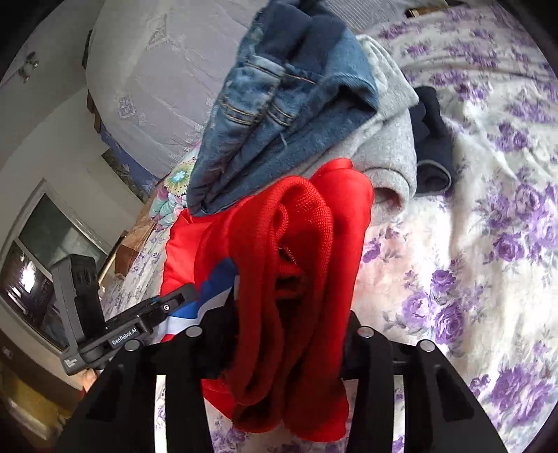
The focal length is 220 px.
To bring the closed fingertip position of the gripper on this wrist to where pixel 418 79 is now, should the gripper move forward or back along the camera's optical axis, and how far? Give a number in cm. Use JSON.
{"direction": "forward", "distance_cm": 7.4}

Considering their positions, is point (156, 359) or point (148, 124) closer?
point (156, 359)

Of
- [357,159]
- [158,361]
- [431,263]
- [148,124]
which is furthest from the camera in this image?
[148,124]

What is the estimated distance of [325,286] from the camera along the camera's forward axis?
76 mm

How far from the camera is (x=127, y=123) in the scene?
0.760m

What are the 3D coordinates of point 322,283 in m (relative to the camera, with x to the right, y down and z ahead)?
(0.015, 0.017, 0.076)

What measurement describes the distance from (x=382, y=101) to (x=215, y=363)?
168 millimetres

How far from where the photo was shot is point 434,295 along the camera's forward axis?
87mm

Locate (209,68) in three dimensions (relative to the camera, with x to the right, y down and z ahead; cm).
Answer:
(-23.0, -54.9, 50.5)

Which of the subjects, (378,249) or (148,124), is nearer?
(378,249)

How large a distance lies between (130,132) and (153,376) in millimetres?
1206

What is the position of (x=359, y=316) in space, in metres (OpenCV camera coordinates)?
(0.043, 0.043, 0.107)

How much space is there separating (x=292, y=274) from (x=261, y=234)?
0.066 feet

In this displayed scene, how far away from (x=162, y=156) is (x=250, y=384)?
115.3 cm

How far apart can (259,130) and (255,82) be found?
0.035 meters

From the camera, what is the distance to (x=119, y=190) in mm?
1423

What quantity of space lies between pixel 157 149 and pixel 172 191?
28.49 inches

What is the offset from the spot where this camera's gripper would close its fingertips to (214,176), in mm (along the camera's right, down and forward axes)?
(-57, -87, 40)

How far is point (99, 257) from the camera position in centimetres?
134.1

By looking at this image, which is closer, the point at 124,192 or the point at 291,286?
the point at 291,286

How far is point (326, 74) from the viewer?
0.085 metres

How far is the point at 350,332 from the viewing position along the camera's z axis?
0.080 metres

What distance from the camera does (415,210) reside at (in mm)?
125

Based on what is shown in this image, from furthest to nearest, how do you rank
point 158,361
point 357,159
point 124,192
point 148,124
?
point 124,192 > point 148,124 > point 357,159 > point 158,361

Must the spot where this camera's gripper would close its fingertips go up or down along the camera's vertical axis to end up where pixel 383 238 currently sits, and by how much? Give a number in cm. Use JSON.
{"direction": "up", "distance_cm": 3.6}

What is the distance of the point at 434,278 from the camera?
0.092m

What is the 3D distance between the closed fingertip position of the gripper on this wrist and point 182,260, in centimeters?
13.1
